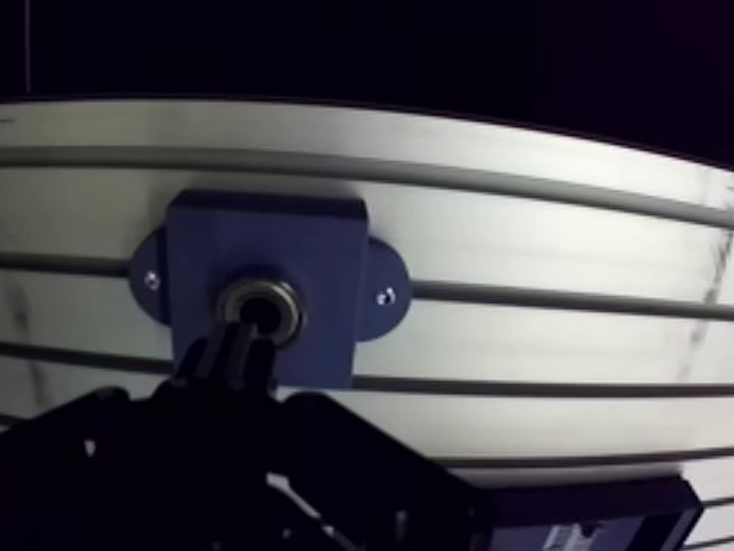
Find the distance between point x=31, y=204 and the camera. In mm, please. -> 215 millimeters
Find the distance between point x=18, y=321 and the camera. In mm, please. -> 238 millimeters
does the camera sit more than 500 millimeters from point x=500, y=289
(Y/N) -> N
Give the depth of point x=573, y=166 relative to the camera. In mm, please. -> 222 millimeters
